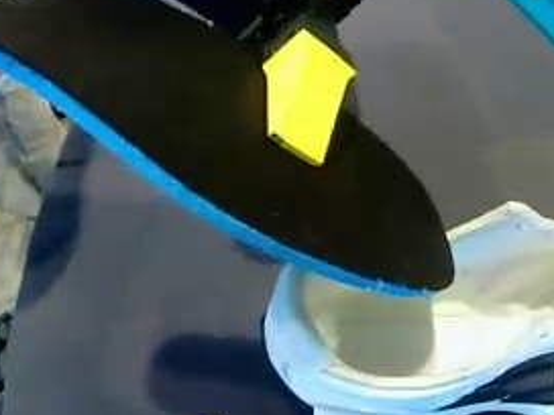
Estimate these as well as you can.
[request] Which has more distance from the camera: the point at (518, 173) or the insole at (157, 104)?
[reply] point at (518, 173)
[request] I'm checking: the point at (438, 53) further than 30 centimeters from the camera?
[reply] Yes
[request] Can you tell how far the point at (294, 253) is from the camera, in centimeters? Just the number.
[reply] 10.3
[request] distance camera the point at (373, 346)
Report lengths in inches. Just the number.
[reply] 9.0
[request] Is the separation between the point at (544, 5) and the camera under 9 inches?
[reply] No
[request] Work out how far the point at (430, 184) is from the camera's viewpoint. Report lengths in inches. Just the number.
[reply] 13.2
